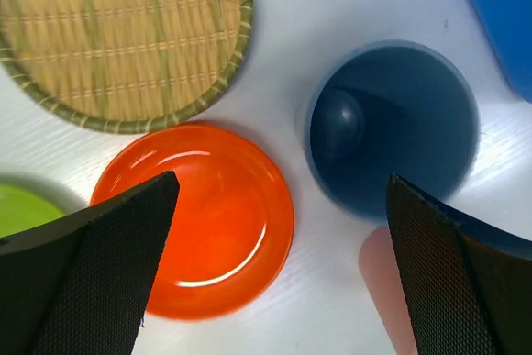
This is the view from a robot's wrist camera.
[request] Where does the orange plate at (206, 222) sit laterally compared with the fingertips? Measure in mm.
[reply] Looks like 61mm to the left.
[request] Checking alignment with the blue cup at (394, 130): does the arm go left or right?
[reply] Right, I think.
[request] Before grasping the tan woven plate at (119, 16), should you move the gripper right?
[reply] No
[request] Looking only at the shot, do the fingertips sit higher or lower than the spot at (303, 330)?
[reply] In the shot, the fingertips appear higher than the spot at (303, 330).
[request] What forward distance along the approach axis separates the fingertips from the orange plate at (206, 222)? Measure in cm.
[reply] Still 4.4cm.
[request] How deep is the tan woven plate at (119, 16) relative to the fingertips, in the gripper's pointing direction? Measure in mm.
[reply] About 149mm along the axis.
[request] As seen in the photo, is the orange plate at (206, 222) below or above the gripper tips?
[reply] In the photo, the orange plate at (206, 222) is below the gripper tips.
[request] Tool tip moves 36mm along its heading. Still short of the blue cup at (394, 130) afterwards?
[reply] Yes
